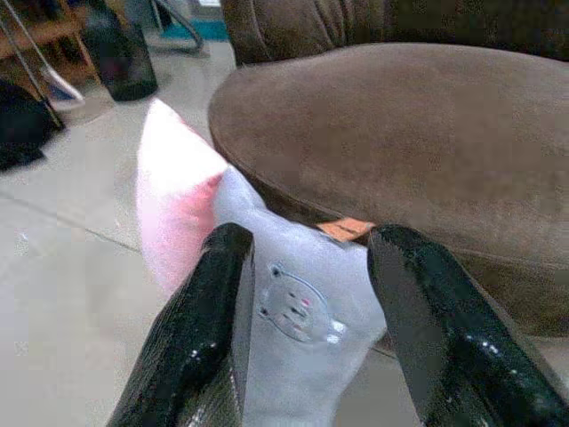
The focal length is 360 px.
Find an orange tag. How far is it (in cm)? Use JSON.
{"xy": [345, 229], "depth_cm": 36.9}
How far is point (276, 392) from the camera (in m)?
0.40
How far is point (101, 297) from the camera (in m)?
0.77
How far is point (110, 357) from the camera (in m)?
0.66
